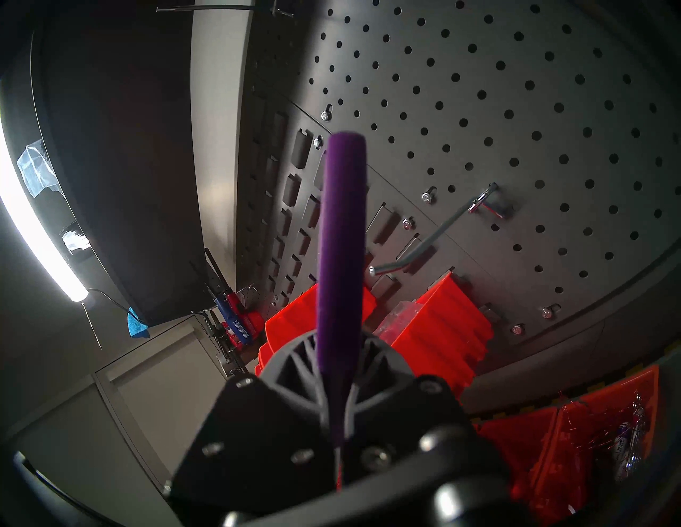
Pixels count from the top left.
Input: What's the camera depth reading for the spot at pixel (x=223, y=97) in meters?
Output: 0.423
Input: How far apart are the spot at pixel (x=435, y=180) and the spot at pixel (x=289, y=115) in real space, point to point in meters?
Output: 0.215
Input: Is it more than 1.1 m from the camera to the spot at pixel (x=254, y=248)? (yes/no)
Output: no
